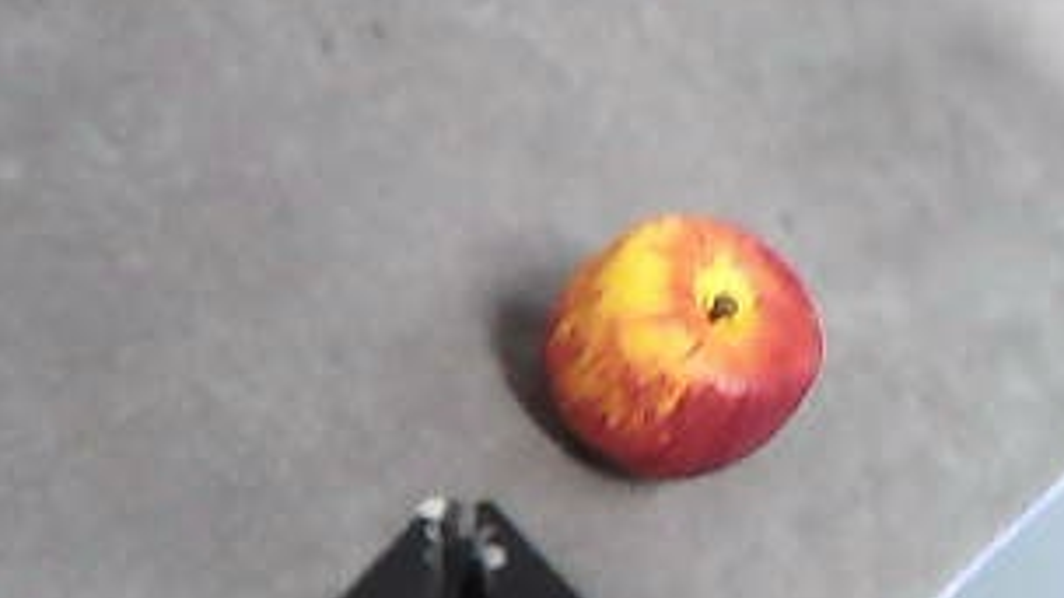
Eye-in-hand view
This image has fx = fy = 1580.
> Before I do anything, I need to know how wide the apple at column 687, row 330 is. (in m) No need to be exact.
0.08 meters
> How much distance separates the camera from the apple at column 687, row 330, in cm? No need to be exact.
42 centimeters
